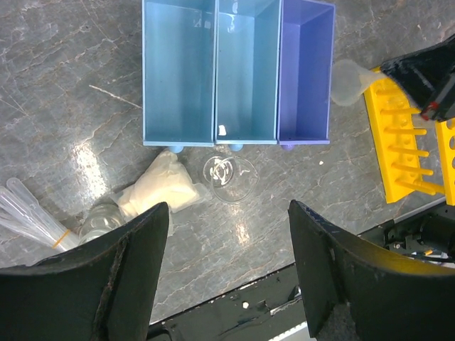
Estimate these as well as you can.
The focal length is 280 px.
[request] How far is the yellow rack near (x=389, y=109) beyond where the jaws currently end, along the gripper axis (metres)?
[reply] Around 0.278 m
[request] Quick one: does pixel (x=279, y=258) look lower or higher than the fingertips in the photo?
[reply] Lower
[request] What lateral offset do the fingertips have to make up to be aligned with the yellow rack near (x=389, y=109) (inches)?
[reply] Right by 10.0 in
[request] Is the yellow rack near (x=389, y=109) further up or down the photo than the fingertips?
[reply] Up
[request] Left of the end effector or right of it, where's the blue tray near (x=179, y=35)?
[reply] Left
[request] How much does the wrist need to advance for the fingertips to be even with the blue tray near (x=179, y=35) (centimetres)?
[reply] Around 27.1 cm
